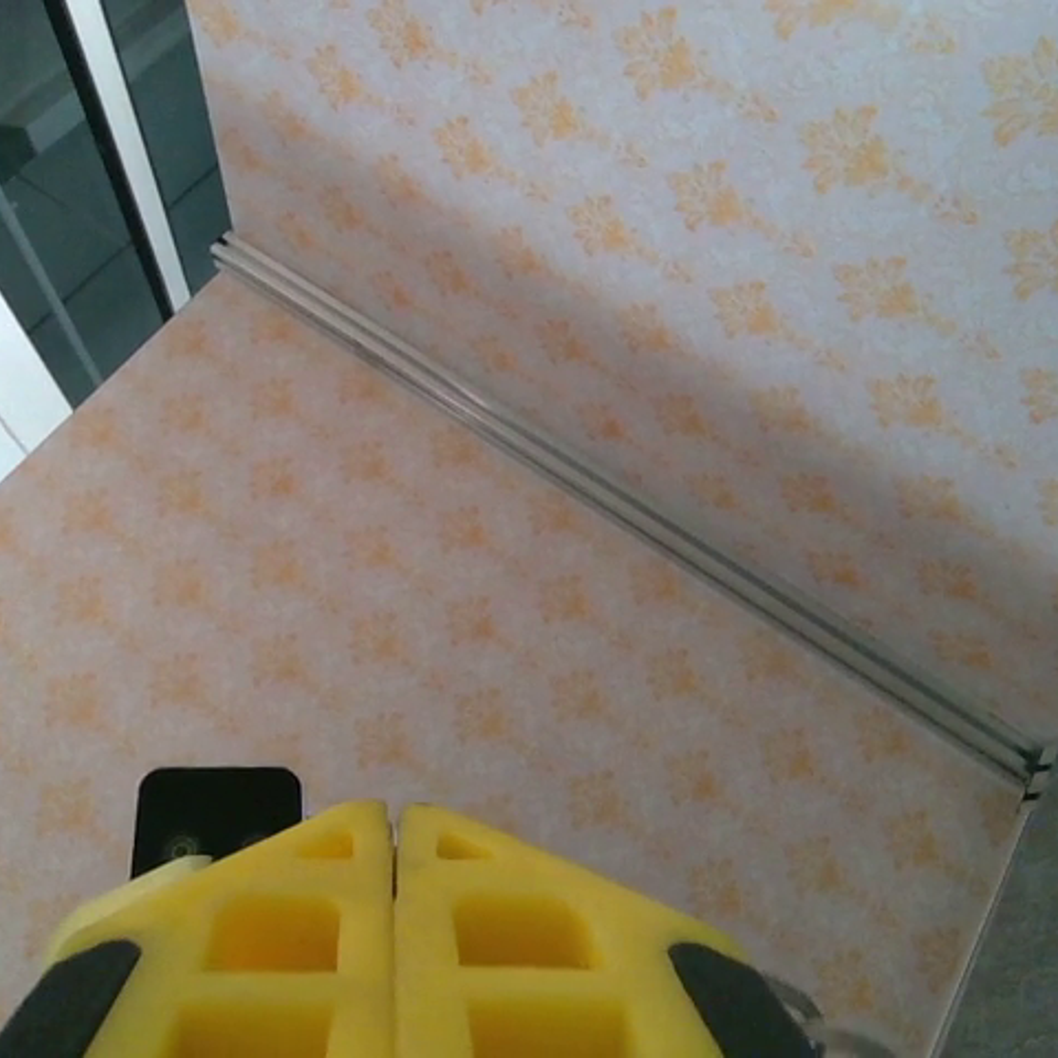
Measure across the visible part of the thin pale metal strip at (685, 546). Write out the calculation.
Physical size ≈ 95.8 cm
Edge pixels: (214, 249), (1032, 765)
Size in the image = √((1032 - 214)² + (765 - 249)²) = 967 px
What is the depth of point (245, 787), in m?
0.216
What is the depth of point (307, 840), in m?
0.080
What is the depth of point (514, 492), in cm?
88.2
